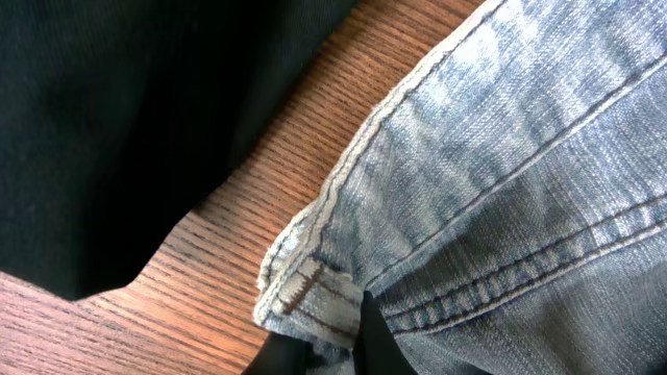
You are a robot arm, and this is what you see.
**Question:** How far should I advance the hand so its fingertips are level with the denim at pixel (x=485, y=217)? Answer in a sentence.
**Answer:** For the fingertips to be even with the denim at pixel (x=485, y=217), the arm must advance 1.3 cm.

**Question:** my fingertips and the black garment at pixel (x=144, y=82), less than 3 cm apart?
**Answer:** no

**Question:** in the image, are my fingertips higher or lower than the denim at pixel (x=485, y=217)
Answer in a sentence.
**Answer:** In the image, the fingertips appear lower than the denim at pixel (x=485, y=217).

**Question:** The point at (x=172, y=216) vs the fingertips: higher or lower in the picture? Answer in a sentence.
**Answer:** The point at (x=172, y=216) is higher in the picture.

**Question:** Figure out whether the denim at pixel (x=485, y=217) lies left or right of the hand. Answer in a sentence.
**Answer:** The denim at pixel (x=485, y=217) is positioned to the gripper's right.

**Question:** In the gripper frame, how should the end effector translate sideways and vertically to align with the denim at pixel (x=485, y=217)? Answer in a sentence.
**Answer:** To center the denim at pixel (x=485, y=217) on the tool axis, the gripper moves 4.4 cm right and 2.2 cm up.

